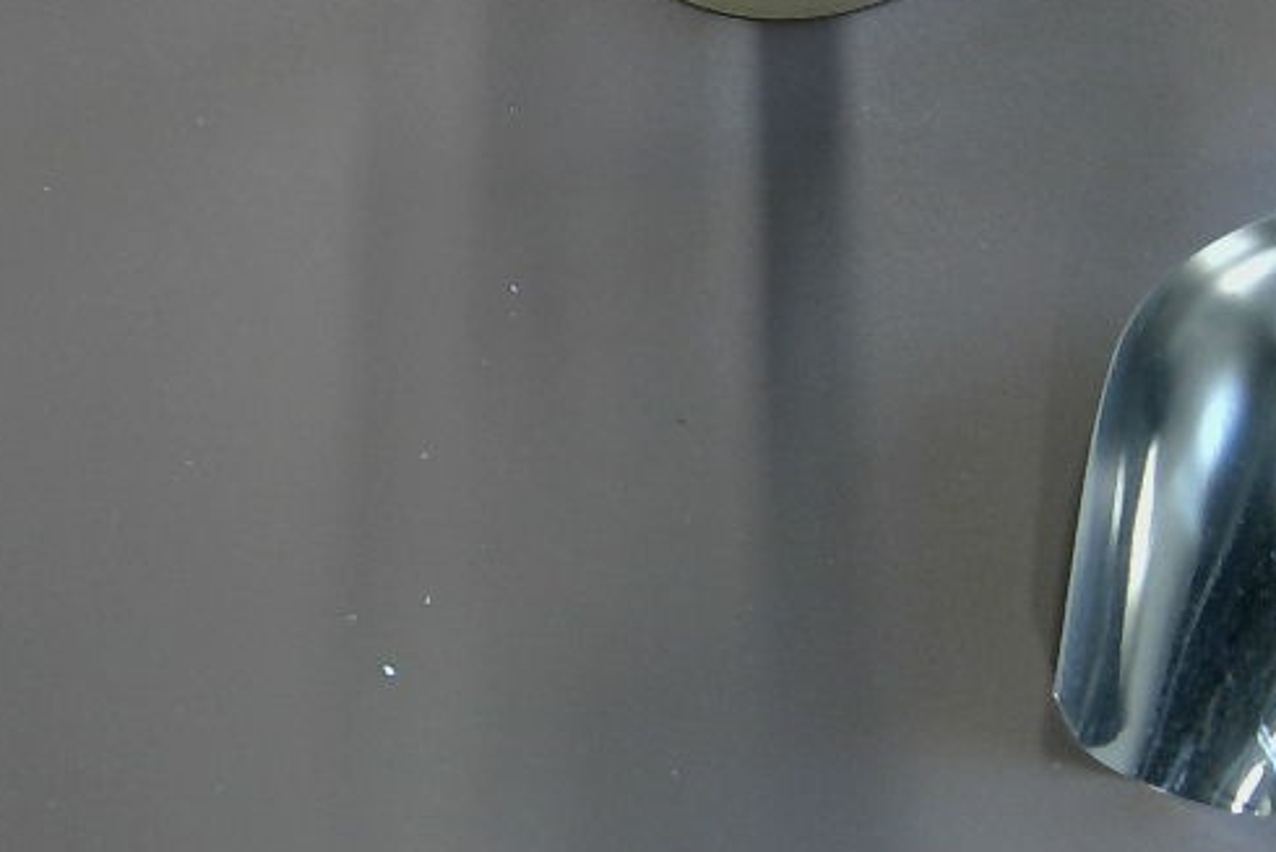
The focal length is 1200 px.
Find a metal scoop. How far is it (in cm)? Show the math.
Position in the image: (1217, 665)
Edge pixels: (1216, 243), (1216, 803)
Size in pixels = 803 - 243 = 560 px
Physical size ~ 13.4 cm
Distance = focal length * physical size / size in pixels = 1200 * 13.4 / 560 = 28.7 cm
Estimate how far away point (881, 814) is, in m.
0.319
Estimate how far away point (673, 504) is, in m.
0.345
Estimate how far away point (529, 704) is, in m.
0.344
